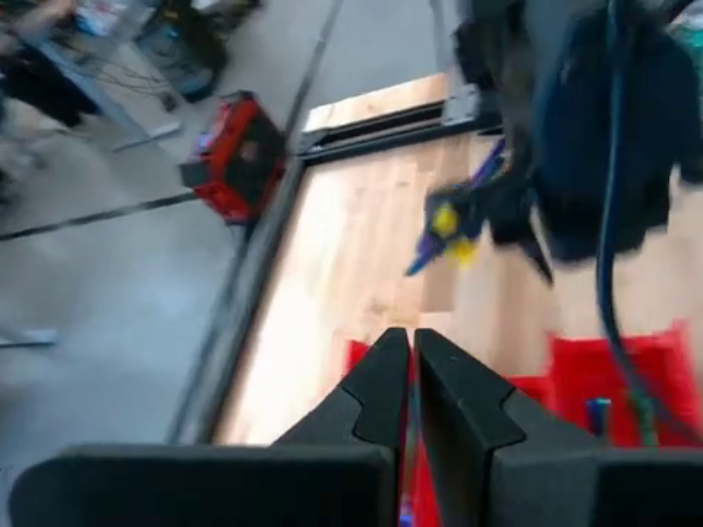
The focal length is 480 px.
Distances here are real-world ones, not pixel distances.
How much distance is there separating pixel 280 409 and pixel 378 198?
0.366m

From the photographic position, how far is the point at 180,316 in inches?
88.51

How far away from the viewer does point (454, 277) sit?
0.628 meters

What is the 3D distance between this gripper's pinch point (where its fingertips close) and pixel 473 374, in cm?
2.9

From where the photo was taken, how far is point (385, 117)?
87.9cm

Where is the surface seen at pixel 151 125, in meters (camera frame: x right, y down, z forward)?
(-1.542, -1.070, 3.718)

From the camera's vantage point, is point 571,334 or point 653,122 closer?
point 653,122

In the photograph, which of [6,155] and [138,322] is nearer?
[138,322]

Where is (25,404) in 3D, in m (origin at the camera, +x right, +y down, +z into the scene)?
(-1.639, 0.712, 2.421)

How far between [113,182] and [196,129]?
0.748 m

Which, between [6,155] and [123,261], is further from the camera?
[6,155]

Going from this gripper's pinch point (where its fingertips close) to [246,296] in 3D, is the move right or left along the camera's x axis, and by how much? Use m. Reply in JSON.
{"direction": "left", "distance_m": 0.182}

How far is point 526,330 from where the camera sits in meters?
0.540

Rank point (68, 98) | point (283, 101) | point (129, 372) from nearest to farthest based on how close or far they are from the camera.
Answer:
point (129, 372), point (283, 101), point (68, 98)

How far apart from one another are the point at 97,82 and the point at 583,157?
3.874 metres

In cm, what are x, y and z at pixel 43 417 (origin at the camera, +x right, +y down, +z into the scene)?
(-146.9, 73.7, 229.1)

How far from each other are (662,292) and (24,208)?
184.94 inches

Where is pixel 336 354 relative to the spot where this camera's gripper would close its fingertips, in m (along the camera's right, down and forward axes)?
(-0.034, 0.104, 0.538)

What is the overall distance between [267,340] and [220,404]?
112 mm

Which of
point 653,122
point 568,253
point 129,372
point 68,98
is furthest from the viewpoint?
point 68,98

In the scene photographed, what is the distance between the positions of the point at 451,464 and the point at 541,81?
0.499 ft

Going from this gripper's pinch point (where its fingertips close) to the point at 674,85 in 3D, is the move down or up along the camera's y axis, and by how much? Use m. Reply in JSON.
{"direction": "up", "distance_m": 0.084}

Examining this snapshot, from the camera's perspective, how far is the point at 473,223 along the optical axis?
308 millimetres

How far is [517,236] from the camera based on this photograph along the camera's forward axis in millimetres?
307

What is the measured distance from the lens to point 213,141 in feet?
6.981

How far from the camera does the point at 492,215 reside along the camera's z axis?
30.5 cm

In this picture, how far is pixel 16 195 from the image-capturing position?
430.5 cm
